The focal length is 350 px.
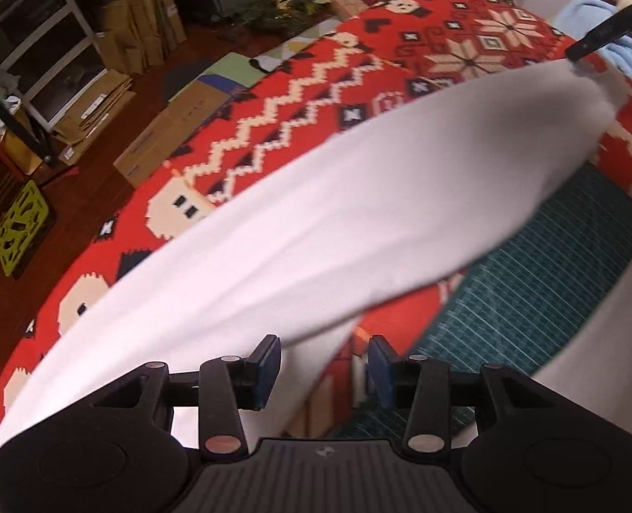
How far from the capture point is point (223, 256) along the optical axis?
0.807ft

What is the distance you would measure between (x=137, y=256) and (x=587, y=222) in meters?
0.368

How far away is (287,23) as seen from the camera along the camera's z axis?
1.189m

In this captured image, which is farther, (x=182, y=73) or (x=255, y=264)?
(x=182, y=73)

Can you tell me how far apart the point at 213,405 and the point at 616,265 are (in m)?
0.292

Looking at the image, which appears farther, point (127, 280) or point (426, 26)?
point (426, 26)

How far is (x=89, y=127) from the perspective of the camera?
3.779 feet

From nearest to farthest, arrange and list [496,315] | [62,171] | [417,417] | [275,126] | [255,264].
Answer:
[417,417] → [496,315] → [255,264] → [275,126] → [62,171]

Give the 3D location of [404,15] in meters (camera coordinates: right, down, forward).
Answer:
(0.108, -0.308, 0.353)

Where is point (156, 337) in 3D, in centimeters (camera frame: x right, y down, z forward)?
(-11.5, 5.7, 22.6)

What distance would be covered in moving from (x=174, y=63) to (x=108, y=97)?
322mm

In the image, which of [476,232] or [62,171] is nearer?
[476,232]

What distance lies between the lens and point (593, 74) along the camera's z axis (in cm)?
28.9

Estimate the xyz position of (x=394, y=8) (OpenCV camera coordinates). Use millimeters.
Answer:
(98, -326, 361)

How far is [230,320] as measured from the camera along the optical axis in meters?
0.223

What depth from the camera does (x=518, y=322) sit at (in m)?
0.198

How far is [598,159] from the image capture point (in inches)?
9.43

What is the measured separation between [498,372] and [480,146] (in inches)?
8.86

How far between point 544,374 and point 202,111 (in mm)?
1178

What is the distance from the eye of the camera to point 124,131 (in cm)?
111.5

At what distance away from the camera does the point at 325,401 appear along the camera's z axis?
0.648ft

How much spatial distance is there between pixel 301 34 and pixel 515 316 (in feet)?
4.409

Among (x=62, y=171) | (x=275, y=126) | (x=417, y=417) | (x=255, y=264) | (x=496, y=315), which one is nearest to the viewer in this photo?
(x=417, y=417)
